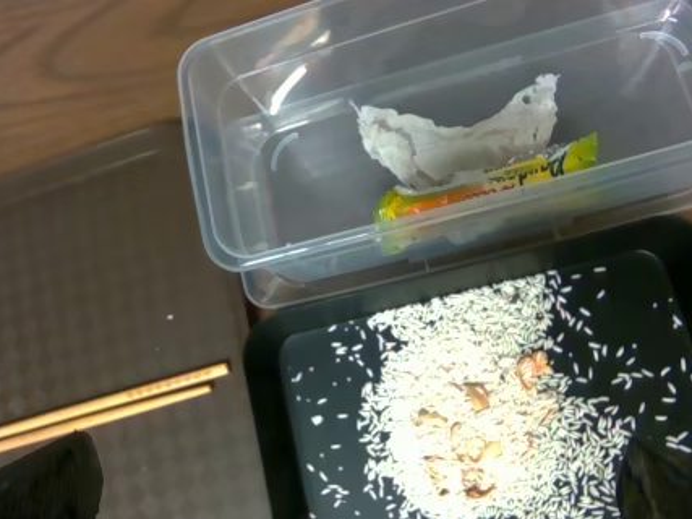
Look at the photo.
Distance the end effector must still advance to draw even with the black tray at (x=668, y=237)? Approx. 22.0cm.
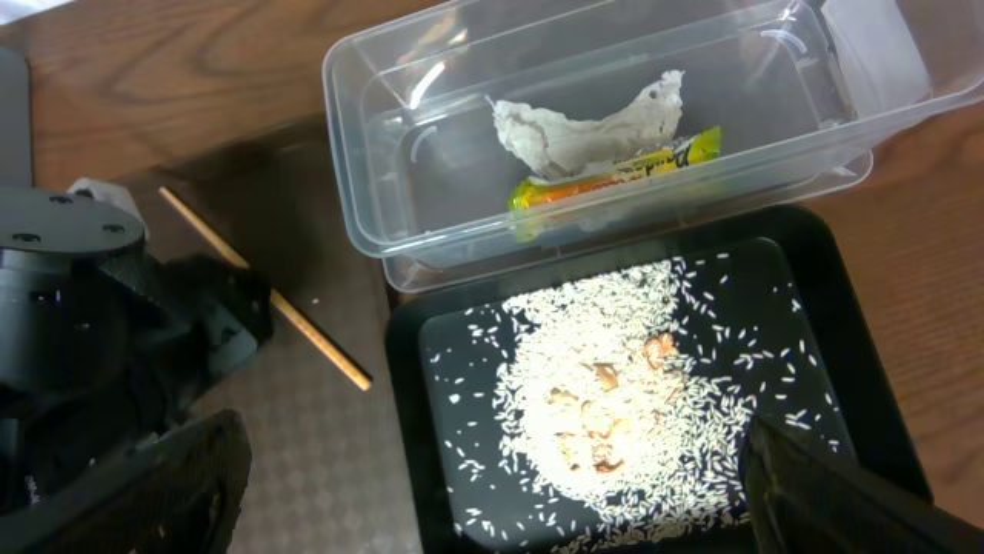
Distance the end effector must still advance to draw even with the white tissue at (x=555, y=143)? Approx. 26.5cm.
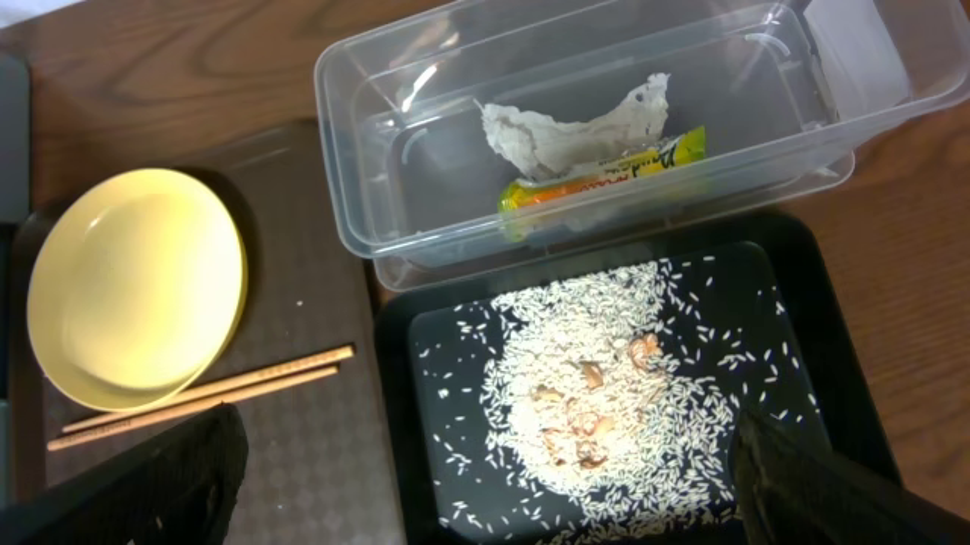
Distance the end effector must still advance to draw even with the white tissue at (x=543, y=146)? Approx. 26.5cm.
